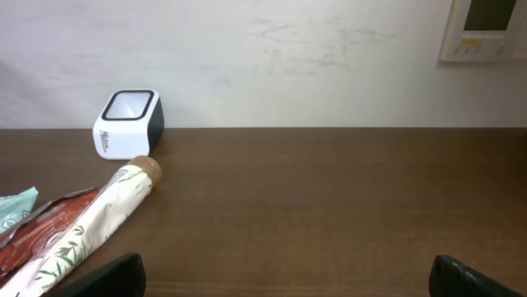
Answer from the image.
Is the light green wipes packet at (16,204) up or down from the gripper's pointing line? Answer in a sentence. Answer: To aim directly at the light green wipes packet at (16,204), the end effector must shift, in its own frame, down.
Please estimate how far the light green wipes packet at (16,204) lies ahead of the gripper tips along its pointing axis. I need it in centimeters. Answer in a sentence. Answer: The forward offset of the light green wipes packet at (16,204) from the gripper's fingertips along the gripper's pointing direction is 21.4 cm.
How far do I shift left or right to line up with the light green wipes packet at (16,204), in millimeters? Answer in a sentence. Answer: For the fingers to line up with the light green wipes packet at (16,204), the hand should shift 317 mm left.
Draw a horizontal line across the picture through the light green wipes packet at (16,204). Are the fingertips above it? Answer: No.
